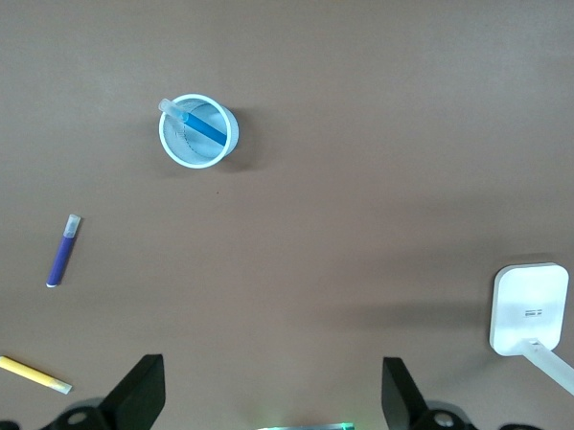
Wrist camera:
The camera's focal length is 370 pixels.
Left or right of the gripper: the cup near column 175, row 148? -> Left
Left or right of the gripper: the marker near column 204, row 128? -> Left
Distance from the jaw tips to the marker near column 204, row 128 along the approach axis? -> 35.0 centimeters
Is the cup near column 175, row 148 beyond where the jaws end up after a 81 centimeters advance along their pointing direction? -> Nope
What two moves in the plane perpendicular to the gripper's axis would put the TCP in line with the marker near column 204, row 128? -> Left 11.4 centimeters, up 15.7 centimeters
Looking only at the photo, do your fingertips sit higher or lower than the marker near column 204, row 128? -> Lower
